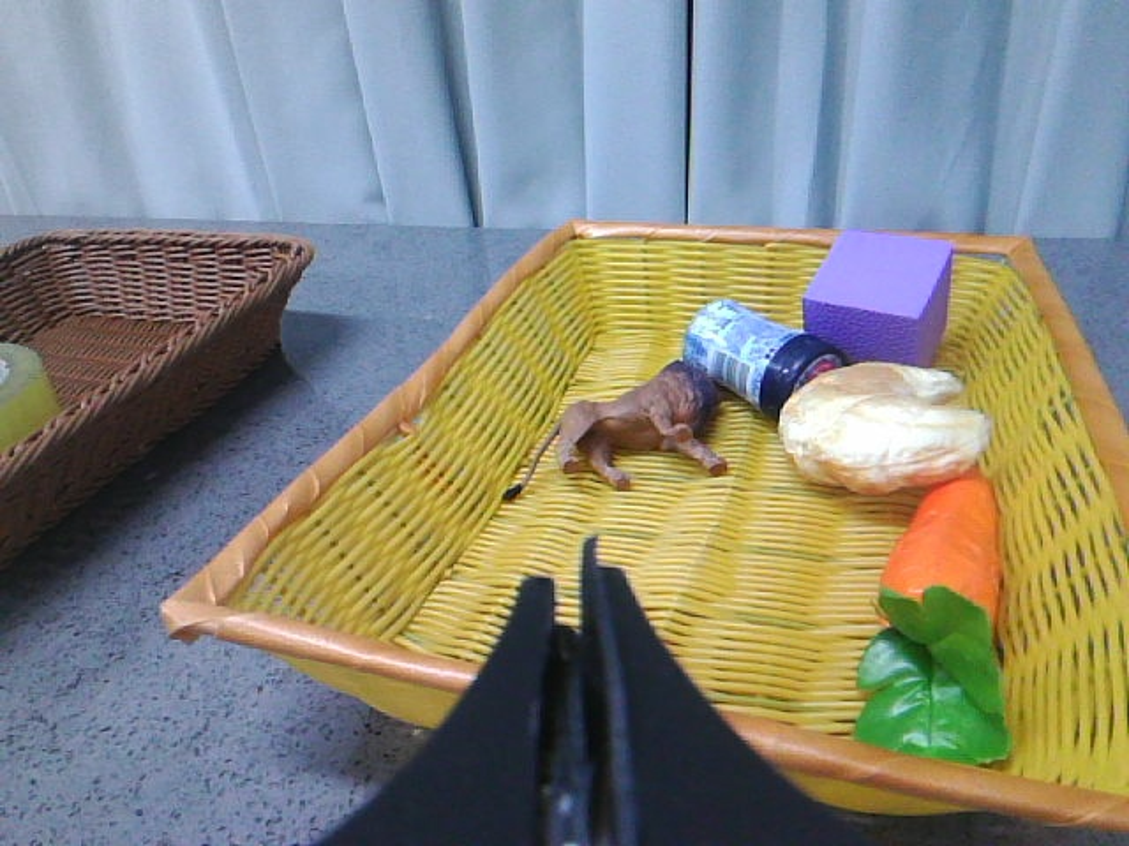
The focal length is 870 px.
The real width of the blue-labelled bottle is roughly 0.042 m.
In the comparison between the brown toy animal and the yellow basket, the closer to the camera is the yellow basket.
